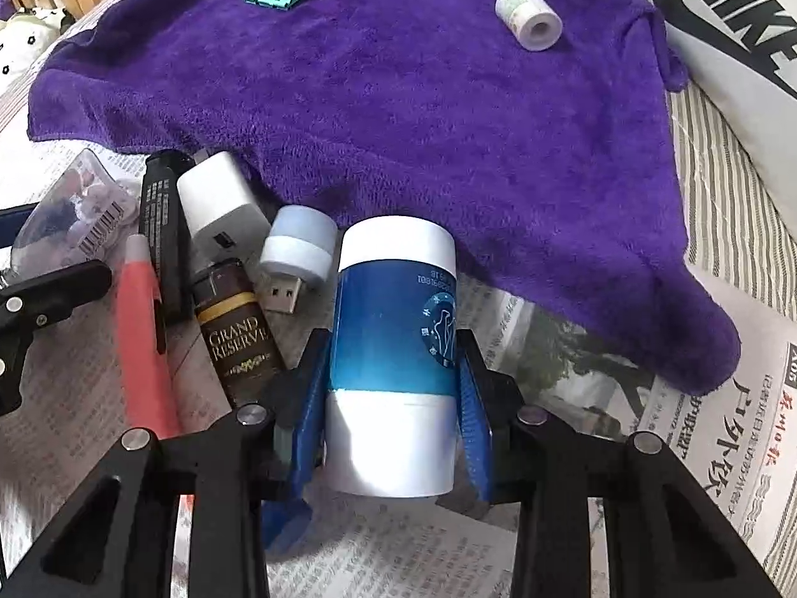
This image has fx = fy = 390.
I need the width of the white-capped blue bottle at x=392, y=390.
31mm.
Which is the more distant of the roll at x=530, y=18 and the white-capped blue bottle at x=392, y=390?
The roll.
